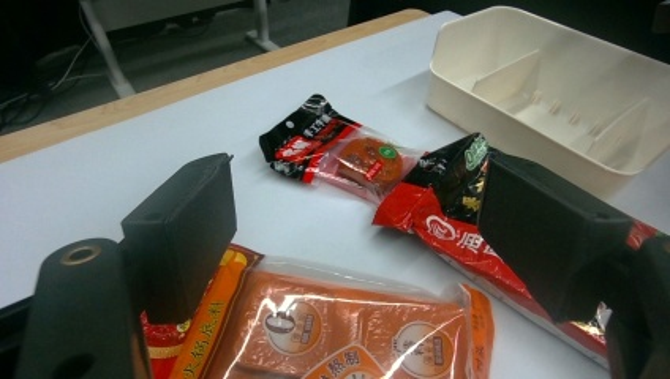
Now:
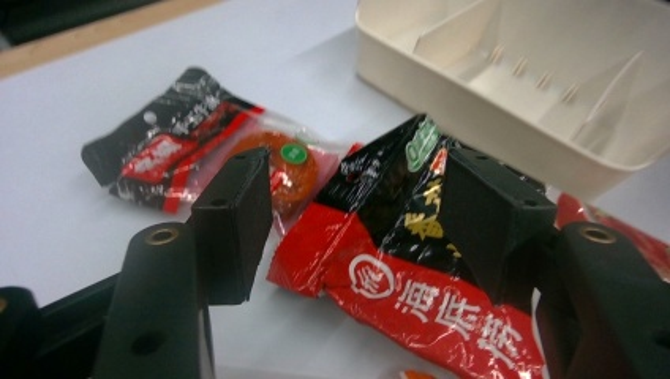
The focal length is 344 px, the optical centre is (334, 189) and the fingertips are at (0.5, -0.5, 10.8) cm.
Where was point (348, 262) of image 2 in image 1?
[425, 217]
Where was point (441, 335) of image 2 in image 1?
[486, 259]
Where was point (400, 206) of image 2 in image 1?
[459, 191]
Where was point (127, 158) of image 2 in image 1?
[277, 148]
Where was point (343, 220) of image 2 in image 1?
[422, 192]
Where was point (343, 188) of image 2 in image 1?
[421, 175]
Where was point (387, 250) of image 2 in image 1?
[450, 216]
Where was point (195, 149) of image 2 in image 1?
[321, 145]
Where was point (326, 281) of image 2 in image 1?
[414, 223]
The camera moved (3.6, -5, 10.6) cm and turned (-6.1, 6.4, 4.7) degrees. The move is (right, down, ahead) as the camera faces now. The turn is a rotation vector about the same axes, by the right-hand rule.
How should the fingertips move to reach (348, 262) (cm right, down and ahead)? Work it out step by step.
In image 1: (425, 217)
Lens distortion: small
Without the rotation = (425, 217) rotated by (6.1, -6.4, -4.7) degrees = (385, 174)
Disparity in y = 174 - 262 = -88 px
Pixels from centre = 174 - 189 = -15 px
Depth = (focal length · move down - pixels from centre · move ahead) / disparity = (344 · (-5) - (-15) · 10.6) / (-88) = (-1720 - (-159)) / (-88) = -1561 / (-88) = 17.7 cm
Right of the camera = (x - centre x) · depth / focal length = (348 - 334) · 17.7 / 344 = 0.7 cm
Down from the camera = (y - centre y) · depth / focal length = (262 - 189) · 17.7 / 344 = 3.8 cm
From the fingertips = (right, down, depth) - fingertips = (0.7, 3.8, 17.7) - (0.5, -0.5, 10.8) = (0.2, 4.3, 6.9) cm
Between the fingers? no
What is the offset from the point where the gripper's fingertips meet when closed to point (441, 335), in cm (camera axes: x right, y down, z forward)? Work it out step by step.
In image 1: (486, 259)
Lens distortion: small
Without the rotation = (486, 259) rotated by (6.1, -6.4, -4.7) degrees = (444, 209)
Disparity in y = 209 - 335 = -126 px
Pixels from centre = 209 - 189 = 20 px
Depth = (focal length · move down - pixels from centre · move ahead) / disparity = (344 · (-5) - 20 · 10.6) / (-126) = (-1720 - 212) / (-126) = -1932 / (-126) = 15.3 cm
Right of the camera = (x - centre x) · depth / focal length = (441 - 334) · 15.3 / 344 = 4.8 cm
Down from the camera = (y - centre y) · depth / focal length = (335 - 189) · 15.3 / 344 = 6.5 cm
From the fingertips = (right, down, depth) - fingertips = (4.8, 6.5, 15.3) - (0.5, -0.5, 10.8) = (4.3, 7.0, 4.5) cm
Between the fingers? no
